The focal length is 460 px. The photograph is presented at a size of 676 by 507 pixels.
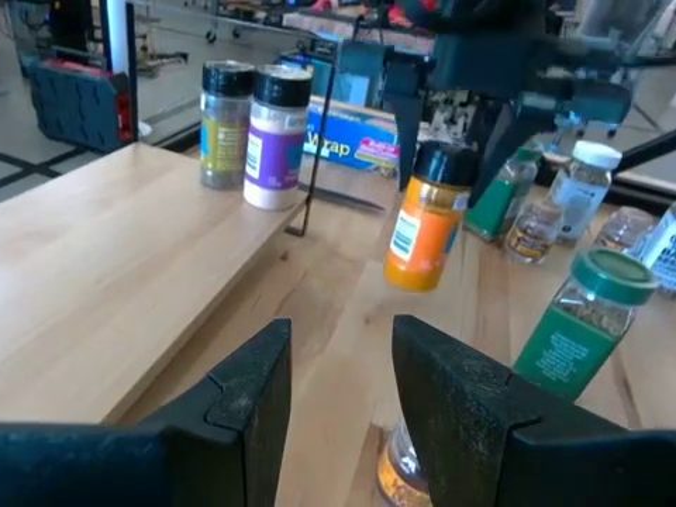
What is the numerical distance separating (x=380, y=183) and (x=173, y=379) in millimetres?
388

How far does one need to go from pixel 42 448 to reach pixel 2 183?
7.646 ft

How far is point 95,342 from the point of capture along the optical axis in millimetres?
234

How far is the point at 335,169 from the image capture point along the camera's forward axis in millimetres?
602

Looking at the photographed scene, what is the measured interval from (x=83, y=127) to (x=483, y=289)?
2.31 m

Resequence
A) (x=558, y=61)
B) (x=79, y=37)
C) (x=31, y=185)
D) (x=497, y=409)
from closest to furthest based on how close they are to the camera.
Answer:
(x=497, y=409) < (x=558, y=61) < (x=31, y=185) < (x=79, y=37)

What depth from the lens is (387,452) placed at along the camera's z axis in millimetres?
237

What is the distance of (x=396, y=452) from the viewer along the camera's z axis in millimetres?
226

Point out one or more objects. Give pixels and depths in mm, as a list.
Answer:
- orange spice jar (420,230): 341 mm

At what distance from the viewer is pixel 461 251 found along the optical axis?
1.581ft

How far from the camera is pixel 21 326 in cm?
23.4

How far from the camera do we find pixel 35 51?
289.7 cm

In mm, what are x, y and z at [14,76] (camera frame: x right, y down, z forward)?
(-2225, -1221, 2937)

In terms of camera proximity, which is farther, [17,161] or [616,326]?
[17,161]

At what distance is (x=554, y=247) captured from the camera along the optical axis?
52.5 centimetres

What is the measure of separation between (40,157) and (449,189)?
238.7cm

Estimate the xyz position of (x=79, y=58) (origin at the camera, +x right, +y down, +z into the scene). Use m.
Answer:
(-1.310, -0.991, 2.198)

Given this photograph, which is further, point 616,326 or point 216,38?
point 216,38
